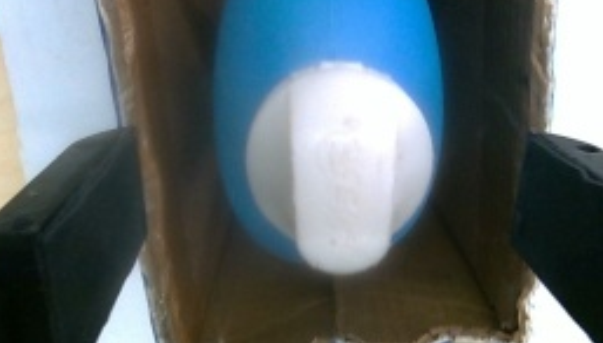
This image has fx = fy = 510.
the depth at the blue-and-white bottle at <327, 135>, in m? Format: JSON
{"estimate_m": 0.080}
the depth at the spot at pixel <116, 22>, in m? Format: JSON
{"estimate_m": 0.110}
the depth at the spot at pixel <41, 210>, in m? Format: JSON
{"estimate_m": 0.069}
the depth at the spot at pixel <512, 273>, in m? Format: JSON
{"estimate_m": 0.132}
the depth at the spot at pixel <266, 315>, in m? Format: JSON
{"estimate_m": 0.153}
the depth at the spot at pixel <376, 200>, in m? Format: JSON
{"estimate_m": 0.080}
